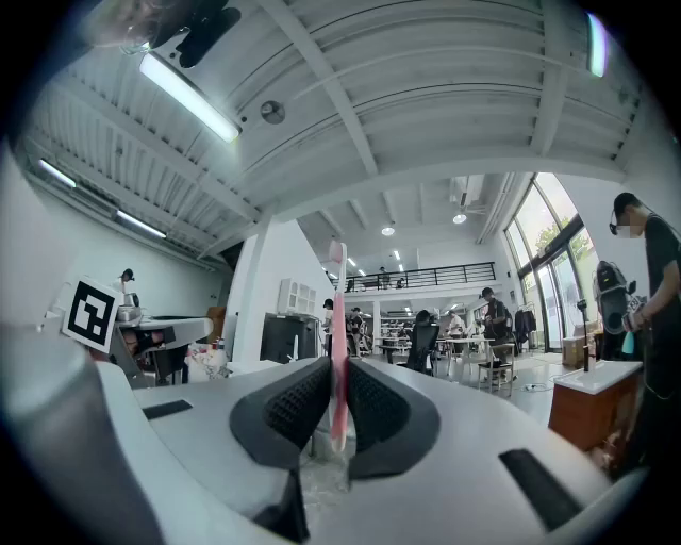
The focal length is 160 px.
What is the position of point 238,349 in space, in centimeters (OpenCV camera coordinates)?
(-112.7, 81.5, 152.5)

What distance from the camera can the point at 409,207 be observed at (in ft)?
20.371

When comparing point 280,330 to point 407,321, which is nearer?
point 280,330

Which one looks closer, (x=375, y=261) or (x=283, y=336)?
(x=283, y=336)

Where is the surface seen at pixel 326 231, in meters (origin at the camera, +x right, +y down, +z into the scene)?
(-0.708, -2.272, 7.897)

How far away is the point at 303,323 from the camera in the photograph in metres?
1.812

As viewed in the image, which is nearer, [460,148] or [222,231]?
[460,148]

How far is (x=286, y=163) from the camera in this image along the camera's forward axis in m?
1.559

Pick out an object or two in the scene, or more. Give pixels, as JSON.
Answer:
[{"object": "toothbrush", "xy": [336, 318]}, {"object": "person", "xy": [643, 318]}]

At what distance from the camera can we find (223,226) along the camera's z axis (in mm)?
2678

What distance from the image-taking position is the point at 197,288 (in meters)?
3.643

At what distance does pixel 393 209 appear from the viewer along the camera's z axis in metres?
6.458

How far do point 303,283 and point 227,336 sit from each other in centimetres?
214.4

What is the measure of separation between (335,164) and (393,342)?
682.8 centimetres

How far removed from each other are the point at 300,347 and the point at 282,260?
211.5cm

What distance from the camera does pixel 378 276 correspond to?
24.487 ft

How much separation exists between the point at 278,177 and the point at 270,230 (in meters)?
0.693

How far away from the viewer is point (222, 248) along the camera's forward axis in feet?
9.881
